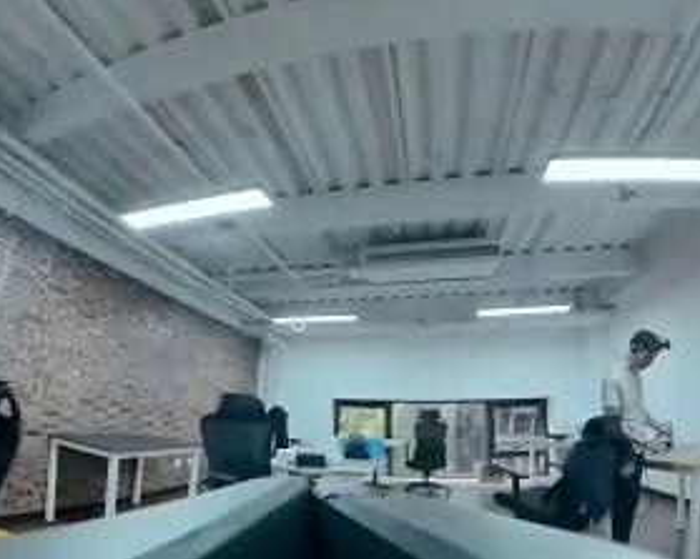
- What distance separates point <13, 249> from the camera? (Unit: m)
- 2.252 m.
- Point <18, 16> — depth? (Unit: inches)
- 54.4 in.
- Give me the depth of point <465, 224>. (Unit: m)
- 3.815 m.
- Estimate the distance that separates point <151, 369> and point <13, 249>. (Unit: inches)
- 79.6 in.
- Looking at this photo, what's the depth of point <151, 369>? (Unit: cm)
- 379.4 cm.
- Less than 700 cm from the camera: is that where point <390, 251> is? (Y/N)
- Y.
